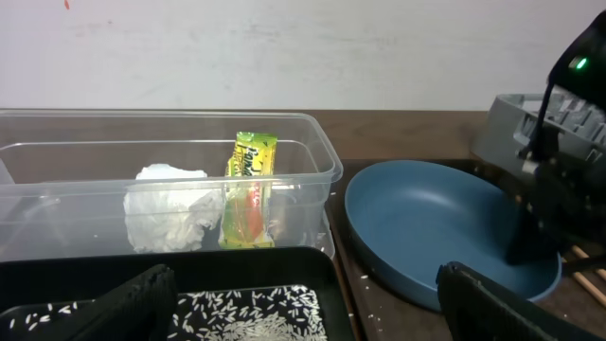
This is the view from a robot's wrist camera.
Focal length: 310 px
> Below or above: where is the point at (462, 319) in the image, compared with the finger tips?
below
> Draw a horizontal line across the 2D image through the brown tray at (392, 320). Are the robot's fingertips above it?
yes
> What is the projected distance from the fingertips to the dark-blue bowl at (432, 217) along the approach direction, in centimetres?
23.4
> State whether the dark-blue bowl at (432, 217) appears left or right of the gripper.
right
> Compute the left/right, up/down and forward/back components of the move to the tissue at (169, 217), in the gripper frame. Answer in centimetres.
left 10.6; down 6.6; forward 12.9
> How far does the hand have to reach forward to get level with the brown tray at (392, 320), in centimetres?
10.4
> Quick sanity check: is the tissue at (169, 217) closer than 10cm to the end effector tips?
no
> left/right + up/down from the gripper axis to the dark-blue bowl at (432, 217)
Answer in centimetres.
right 15.1; down 13.8
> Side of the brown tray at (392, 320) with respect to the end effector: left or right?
right
